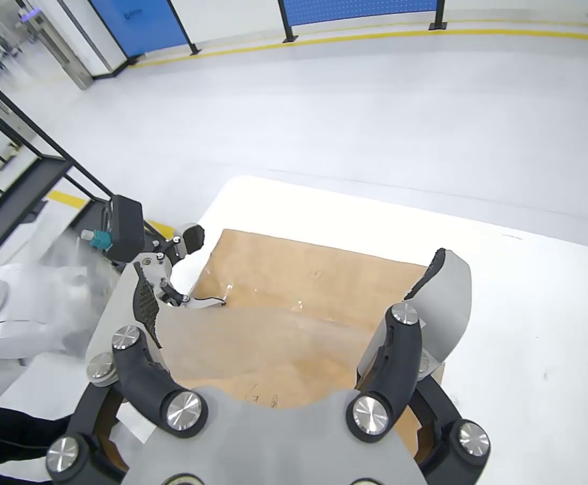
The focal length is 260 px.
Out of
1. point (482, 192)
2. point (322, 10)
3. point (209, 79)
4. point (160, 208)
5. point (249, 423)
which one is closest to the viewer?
point (249, 423)

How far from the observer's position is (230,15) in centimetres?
254.0

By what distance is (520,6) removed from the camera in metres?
1.686

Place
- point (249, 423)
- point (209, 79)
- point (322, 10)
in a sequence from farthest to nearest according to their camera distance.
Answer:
1. point (209, 79)
2. point (322, 10)
3. point (249, 423)

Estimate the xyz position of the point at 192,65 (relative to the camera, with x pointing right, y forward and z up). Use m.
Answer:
(-1.305, 3.040, 2.213)

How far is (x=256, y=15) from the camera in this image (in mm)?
2451

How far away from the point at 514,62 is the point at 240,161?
2033 millimetres

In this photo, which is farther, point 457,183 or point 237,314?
point 457,183

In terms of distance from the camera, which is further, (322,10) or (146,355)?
(322,10)

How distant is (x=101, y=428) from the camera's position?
0.223 ft

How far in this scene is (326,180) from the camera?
1518mm

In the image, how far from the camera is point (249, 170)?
5.731 ft

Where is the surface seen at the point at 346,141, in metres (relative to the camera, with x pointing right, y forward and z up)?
(0.314, 1.639, 0.645)

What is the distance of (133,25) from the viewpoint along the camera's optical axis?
2.988 metres

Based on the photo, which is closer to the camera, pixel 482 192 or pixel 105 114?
pixel 482 192

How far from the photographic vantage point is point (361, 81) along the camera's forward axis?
6.343 feet

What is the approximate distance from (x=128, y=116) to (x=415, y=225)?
339.2cm

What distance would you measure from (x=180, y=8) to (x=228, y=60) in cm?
75.5

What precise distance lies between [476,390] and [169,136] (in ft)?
8.664

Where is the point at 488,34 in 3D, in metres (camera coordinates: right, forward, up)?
(1.516, 1.844, 1.619)

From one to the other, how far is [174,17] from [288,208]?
3607 millimetres

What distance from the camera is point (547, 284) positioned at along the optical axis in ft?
1.275

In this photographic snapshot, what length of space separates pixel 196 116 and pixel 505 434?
2.732 meters
